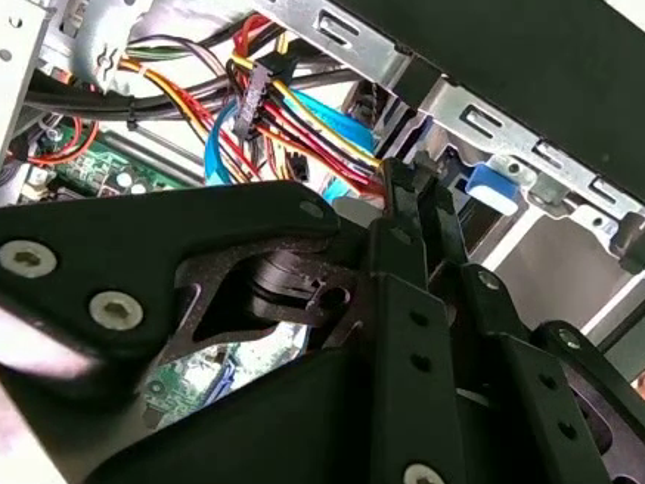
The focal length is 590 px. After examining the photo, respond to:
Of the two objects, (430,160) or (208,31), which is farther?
(208,31)

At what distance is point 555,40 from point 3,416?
144mm

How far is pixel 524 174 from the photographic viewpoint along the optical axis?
0.181 m

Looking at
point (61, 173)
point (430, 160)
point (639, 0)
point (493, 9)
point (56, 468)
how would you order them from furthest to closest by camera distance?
point (61, 173)
point (639, 0)
point (430, 160)
point (493, 9)
point (56, 468)

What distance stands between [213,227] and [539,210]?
0.131 m

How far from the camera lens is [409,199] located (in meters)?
0.146

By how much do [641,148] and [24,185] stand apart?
12.11 inches

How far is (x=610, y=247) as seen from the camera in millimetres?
193

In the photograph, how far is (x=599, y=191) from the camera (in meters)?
0.172

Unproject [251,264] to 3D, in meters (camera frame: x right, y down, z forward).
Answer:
(-0.013, 0.004, 0.109)

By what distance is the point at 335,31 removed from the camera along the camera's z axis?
0.501ft

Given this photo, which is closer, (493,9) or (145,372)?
(145,372)

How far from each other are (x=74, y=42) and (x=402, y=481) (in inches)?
10.32

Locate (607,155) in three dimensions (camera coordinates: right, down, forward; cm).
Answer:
(8.2, -2.5, 16.2)

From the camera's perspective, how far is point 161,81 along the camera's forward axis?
0.864 feet

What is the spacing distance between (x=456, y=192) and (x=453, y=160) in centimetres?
1.1

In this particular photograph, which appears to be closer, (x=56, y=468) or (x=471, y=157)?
(x=56, y=468)

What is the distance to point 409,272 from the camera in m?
0.114

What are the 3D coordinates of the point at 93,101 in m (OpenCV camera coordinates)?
(-0.104, -0.065, 0.275)

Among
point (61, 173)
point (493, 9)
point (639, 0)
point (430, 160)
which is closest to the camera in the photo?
point (493, 9)

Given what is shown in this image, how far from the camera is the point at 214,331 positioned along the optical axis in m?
0.104

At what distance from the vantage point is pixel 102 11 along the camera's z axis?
10.20 inches

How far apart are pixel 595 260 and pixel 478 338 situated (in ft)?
0.520
